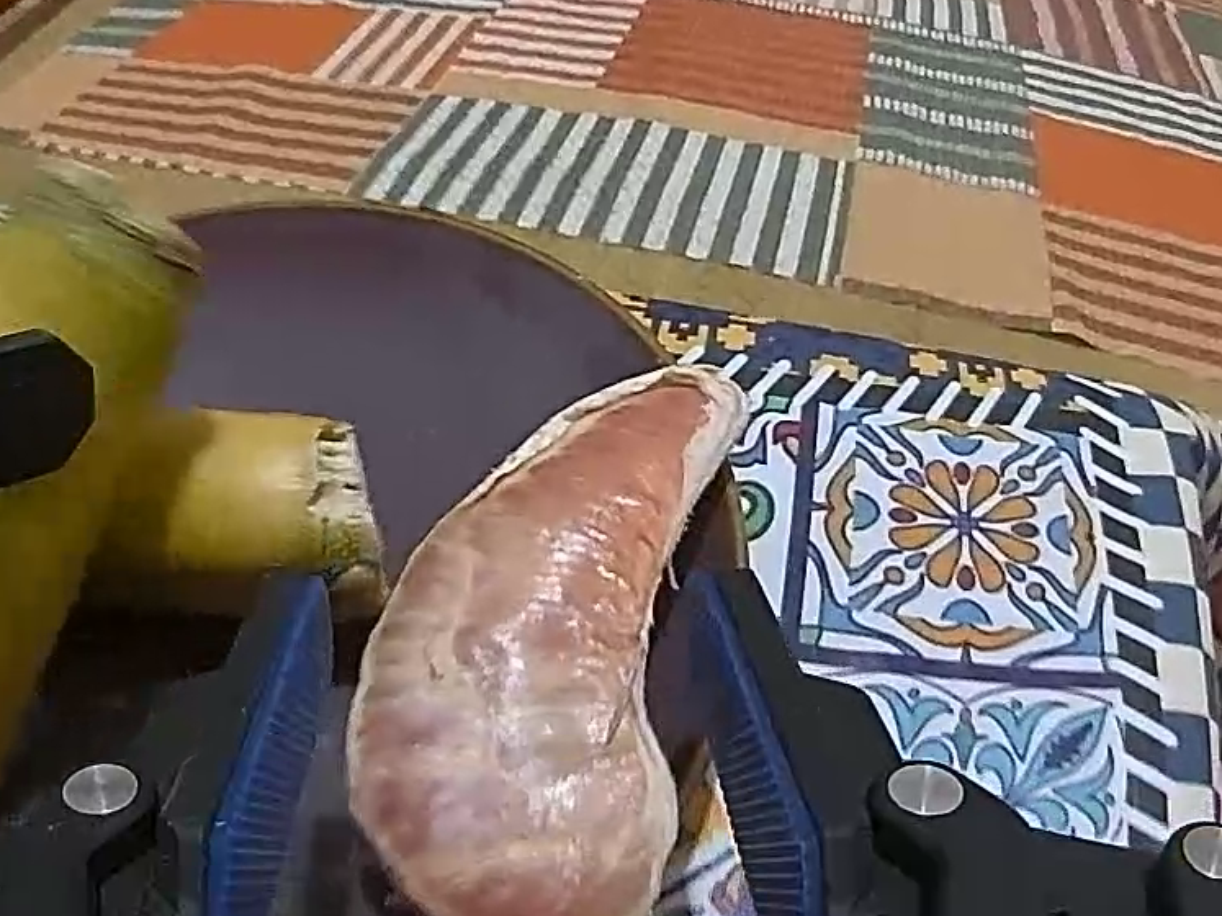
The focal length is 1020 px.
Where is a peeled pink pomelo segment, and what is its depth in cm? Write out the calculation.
Pixel: (535, 678)
Edges: (375, 627), (645, 671)
Apparent span = sqrt((645 - 375)^2 + (671 - 627)^2) = 274 px
Actual span ≈ 3.9 cm
Distance from the camera = focal length * actual span / apparent span = 1020 * 3.9 / 274 = 14.5 cm
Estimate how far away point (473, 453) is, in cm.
19.4
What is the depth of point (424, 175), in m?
0.618
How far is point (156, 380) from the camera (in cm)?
14.6
